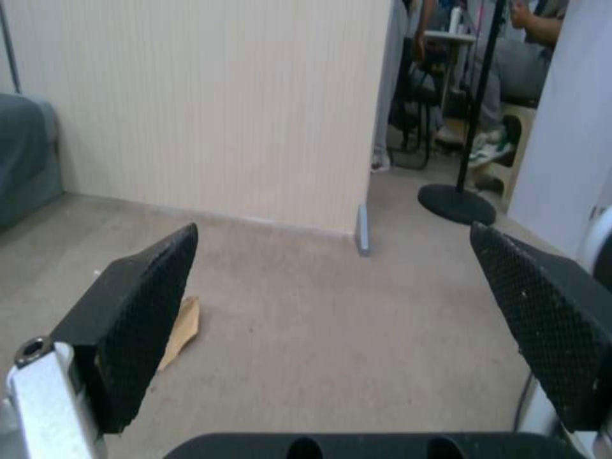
Tell me how far into the scene the brown paper bag at (182, 328) sits, measured from the camera. I need it in cm.

It's roughly 74 cm from the lens.

Tell me how far into the scene the spot at (399, 426) sits, measured from the camera. I need it in cm.

It's roughly 63 cm from the lens.

Tell me how far into the scene the spot at (445, 407) sits, measured from the camera. I need it in cm.

It's roughly 67 cm from the lens.

Tell me how far into the scene the spot at (266, 264) sits, measured from the camera. I need it in cm.

It's roughly 103 cm from the lens.

Tell me how far into the scene the spot at (286, 319) sits, measured from the camera. I need it in cm.

It's roughly 84 cm from the lens.

